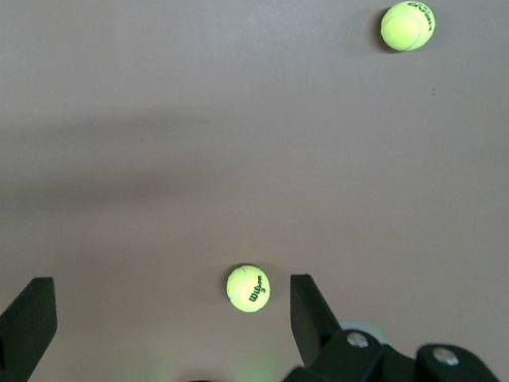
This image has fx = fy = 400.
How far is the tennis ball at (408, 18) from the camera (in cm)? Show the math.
Real size ≈ 6.4 cm
Endpoints: (408, 1), (408, 50)
Size in pixels = 50 - 1 = 49 px
Depth = focal length × real size / size in pixels = 400 × 6.4 / 49 = 52.2 cm
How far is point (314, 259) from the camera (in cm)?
65.3
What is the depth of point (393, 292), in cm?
66.1
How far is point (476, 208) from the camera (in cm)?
63.0
